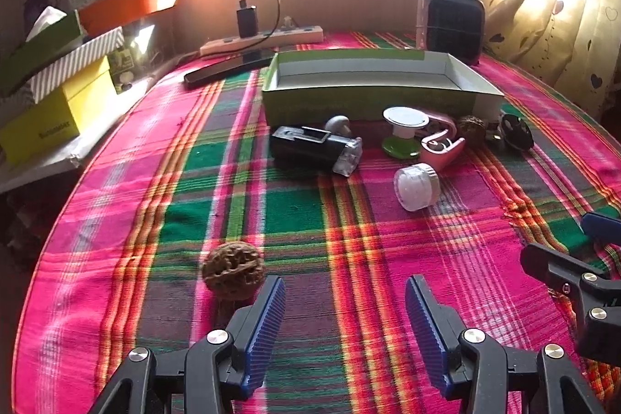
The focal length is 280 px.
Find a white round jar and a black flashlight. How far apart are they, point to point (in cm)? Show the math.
White round jar: pixel (416, 187), depth: about 16.1 cm
Black flashlight: pixel (315, 148), depth: about 19.3 cm
Offset across the image: about 6.9 cm
Depth offset = 19.3 - 16.1 = 3.2 cm
Total distance = sqrt(offset across the image^2 + depth offset^2) = sqrt(6.9^2 + 3.2^2) = 7.6 cm
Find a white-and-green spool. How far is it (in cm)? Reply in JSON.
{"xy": [404, 132], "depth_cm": 20.4}
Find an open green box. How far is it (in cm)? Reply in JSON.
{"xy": [367, 91], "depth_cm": 22.9}
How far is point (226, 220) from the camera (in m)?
0.171
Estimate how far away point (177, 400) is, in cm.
9.2
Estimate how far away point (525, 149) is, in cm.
22.9
